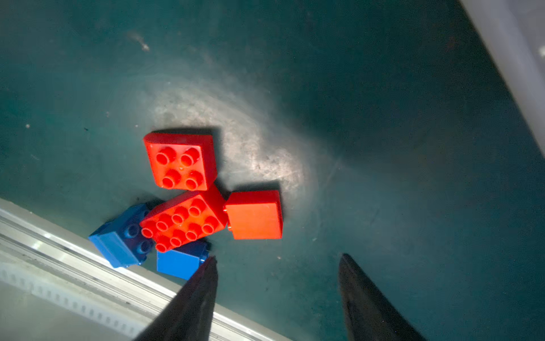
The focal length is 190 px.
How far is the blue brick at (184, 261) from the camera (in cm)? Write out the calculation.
Real span ≈ 5.1 cm
Edge pixels: (157, 270), (208, 255)
Span in pixels = √((208 − 157)² + (270 − 255)²) = 53 px
Distance from the camera = focal length × real span / span in pixels = 190 × 5.1 / 53 = 18.3 cm
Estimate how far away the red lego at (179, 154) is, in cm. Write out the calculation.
Real span ≈ 3.5 cm
Edge pixels: (178, 188), (181, 134)
Span in pixels = √((181 − 178)² + (188 − 134)²) = 54 px
Distance from the camera = focal length × real span / span in pixels = 190 × 3.5 / 54 = 12.3 cm
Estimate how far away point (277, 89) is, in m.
0.12
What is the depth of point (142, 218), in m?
0.16
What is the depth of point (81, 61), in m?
0.12
